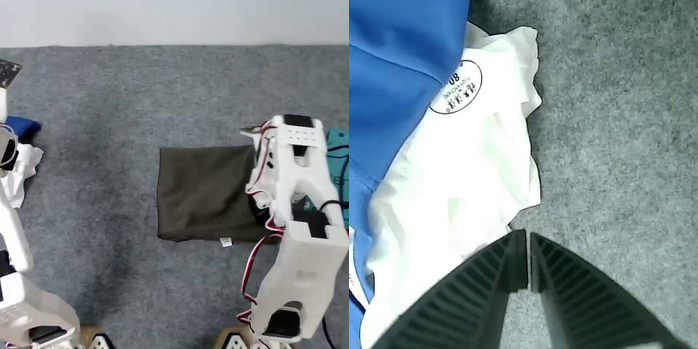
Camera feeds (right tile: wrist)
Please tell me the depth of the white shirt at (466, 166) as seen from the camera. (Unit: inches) The white shirt at (466, 166) sits about 7.8 in away.
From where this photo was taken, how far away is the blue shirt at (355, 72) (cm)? Around 19.3 cm.
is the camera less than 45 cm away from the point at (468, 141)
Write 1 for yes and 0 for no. 1
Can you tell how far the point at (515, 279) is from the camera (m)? The point at (515, 279) sits about 0.123 m away.
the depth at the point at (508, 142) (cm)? The camera is 20.0 cm from the point at (508, 142).
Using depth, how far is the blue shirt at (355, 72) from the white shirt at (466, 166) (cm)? About 7.0 cm apart.
